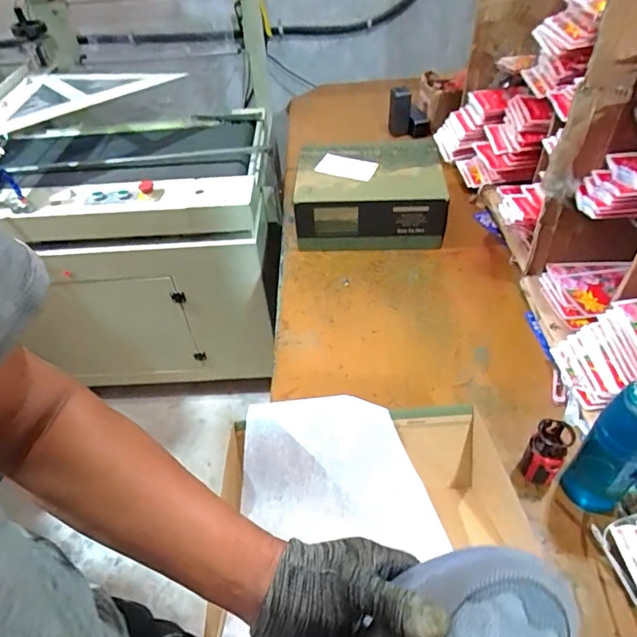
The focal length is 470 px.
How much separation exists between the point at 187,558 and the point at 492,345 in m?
0.669

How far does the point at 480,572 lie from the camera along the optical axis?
33.1cm

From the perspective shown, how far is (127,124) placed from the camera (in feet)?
5.512

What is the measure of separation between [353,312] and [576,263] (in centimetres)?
44.1

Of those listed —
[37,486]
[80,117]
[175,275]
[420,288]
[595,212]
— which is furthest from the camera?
[80,117]

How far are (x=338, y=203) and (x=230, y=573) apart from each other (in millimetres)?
787

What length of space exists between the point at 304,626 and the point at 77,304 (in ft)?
4.529

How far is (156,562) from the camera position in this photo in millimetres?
367

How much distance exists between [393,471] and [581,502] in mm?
261

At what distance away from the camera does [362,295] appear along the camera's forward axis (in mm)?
994

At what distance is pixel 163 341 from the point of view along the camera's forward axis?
1560 millimetres

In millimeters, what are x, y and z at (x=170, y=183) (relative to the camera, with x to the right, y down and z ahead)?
(-404, -369, 1291)

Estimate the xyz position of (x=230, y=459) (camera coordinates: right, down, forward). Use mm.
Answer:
(-120, 193, 646)

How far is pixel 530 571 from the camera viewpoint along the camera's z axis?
1.043 feet

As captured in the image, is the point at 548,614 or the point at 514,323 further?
the point at 514,323

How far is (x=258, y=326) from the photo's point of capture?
4.791ft

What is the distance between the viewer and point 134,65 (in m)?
2.247

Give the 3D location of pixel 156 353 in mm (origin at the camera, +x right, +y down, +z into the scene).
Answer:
(-551, 120, 1605)

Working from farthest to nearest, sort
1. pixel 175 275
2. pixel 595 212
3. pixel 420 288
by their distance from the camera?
pixel 175 275, pixel 420 288, pixel 595 212

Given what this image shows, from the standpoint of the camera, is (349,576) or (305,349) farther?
(305,349)

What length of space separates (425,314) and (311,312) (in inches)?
9.05

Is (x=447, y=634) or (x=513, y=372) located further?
(x=513, y=372)

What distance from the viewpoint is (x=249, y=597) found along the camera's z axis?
340 millimetres
